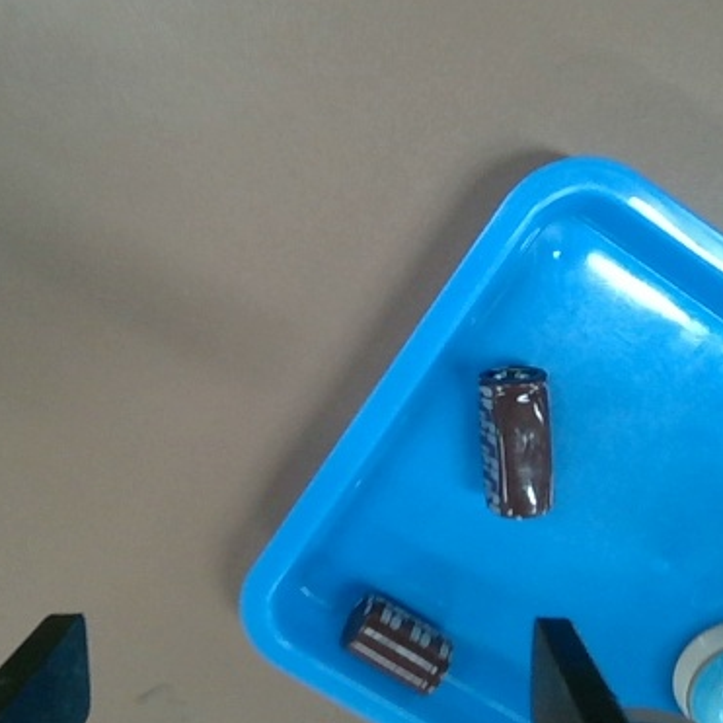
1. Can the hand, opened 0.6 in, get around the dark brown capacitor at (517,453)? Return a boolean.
false
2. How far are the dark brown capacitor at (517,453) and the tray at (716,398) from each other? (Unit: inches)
3.9 in
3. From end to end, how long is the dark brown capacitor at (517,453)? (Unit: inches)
2.5 in
